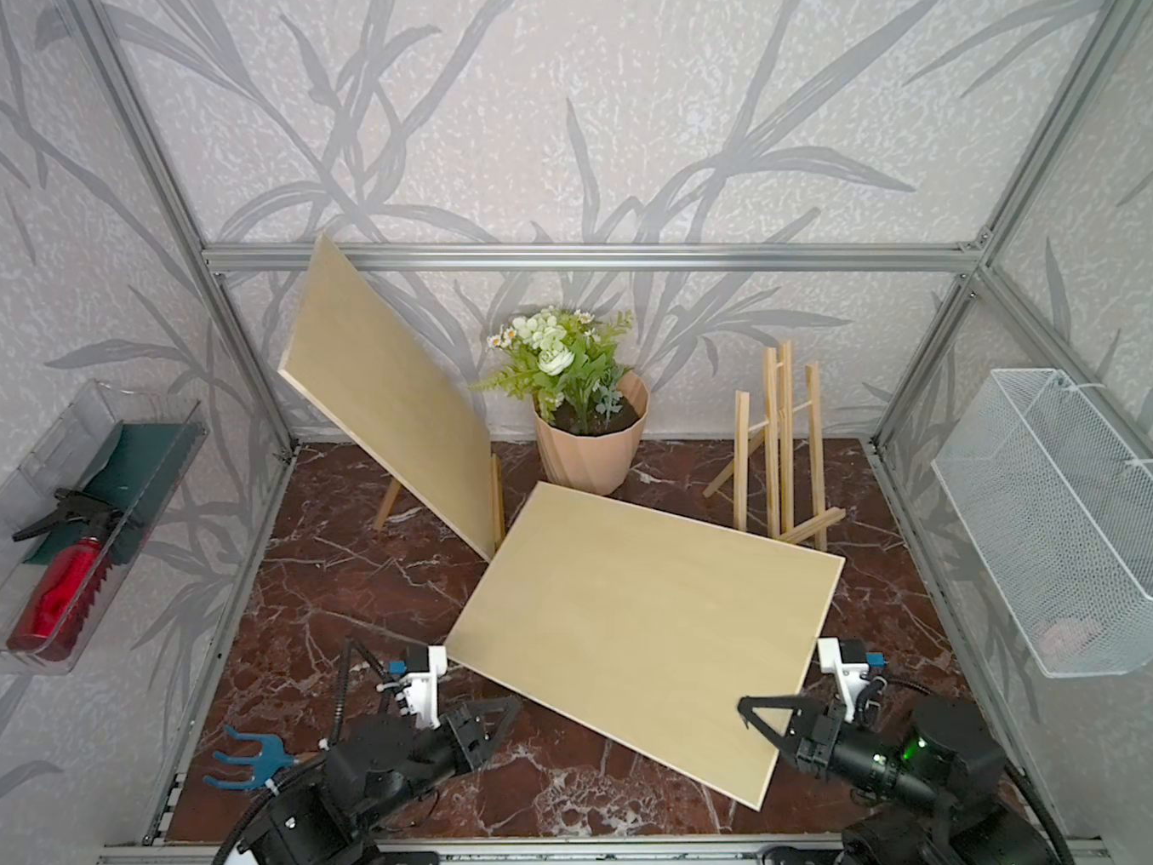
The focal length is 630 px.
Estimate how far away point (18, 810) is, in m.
0.667
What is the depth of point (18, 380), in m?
0.661
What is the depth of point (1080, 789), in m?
0.819
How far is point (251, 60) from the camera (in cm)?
77.8
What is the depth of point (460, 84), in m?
0.800
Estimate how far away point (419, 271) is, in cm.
100.7
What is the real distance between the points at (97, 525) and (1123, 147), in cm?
124.9
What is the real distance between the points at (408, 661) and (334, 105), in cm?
71.6
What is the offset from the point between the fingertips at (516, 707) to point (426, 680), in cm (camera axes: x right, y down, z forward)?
-9.7, -4.6, -4.6
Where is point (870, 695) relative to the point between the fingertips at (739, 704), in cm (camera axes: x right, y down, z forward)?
12.4, -2.2, -3.8
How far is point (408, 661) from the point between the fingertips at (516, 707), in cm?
14.3
